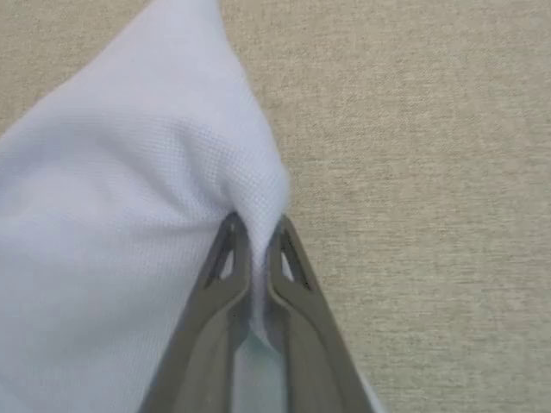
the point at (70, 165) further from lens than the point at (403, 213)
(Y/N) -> N
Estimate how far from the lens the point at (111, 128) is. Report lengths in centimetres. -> approx. 10.9 centimetres
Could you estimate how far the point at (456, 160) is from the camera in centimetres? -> approx. 18.9 centimetres
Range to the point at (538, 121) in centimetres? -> approx. 19.4 centimetres
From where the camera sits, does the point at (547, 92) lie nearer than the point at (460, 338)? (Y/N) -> N
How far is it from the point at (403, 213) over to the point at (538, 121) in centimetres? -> approx. 7.6 centimetres
